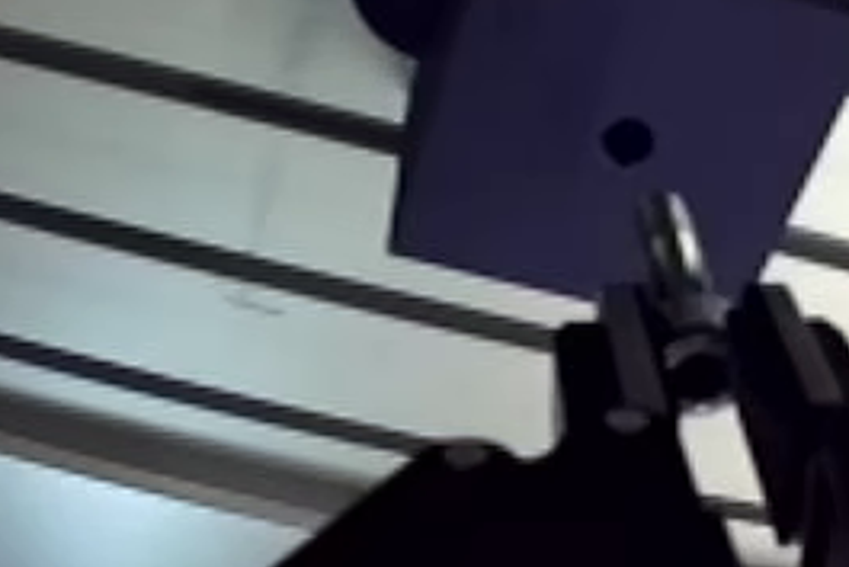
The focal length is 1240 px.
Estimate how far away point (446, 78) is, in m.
0.223
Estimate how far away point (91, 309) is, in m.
0.339
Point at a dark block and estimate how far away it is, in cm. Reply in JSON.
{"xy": [645, 62], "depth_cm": 22.0}
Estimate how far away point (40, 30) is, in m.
0.293
